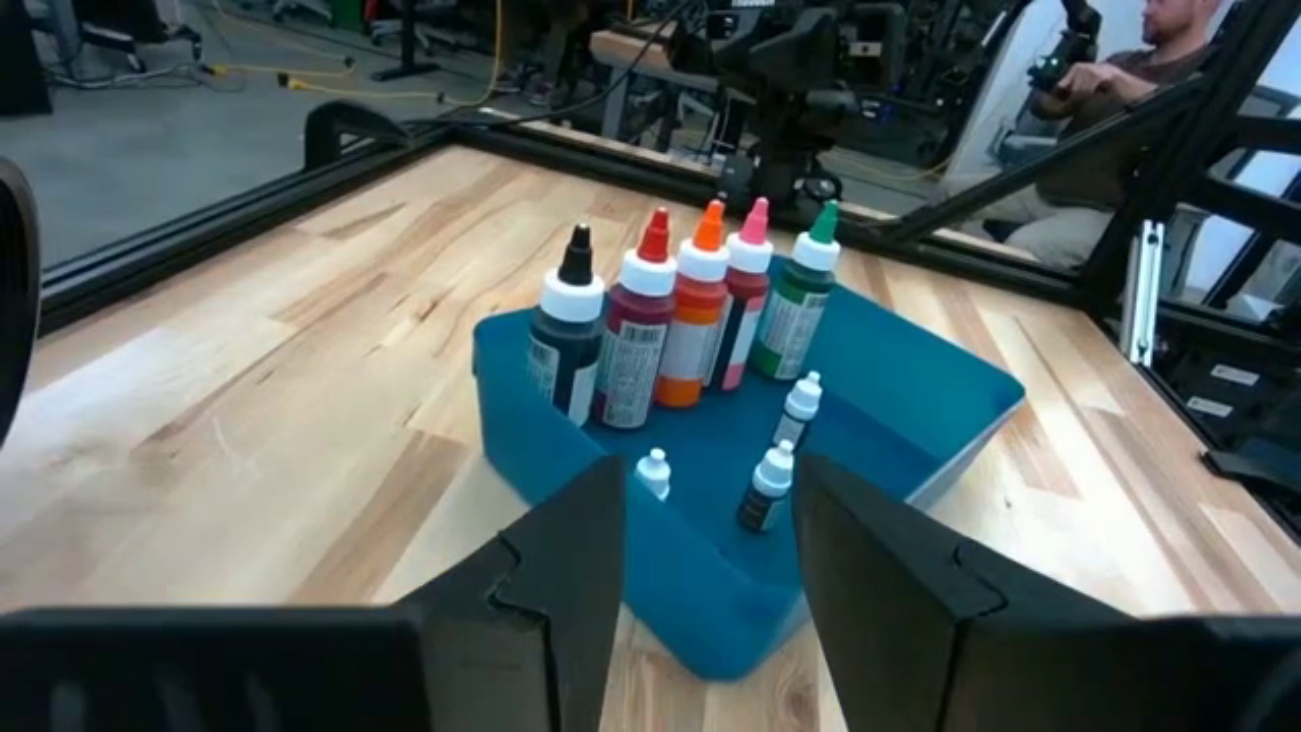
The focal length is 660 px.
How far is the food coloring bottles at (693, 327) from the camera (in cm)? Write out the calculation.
Real size ≈ 12.1 cm
Endpoints: (680, 407), (715, 200)
Size in pixels = √((715 - 680)² + (407 - 200)²) = 210 px
Depth = focal length × real size / size in pixels = 660 × 12.1 / 210 = 38.0 cm
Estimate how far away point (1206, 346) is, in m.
0.727
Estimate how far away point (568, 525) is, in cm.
7.8
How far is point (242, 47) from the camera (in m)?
4.005
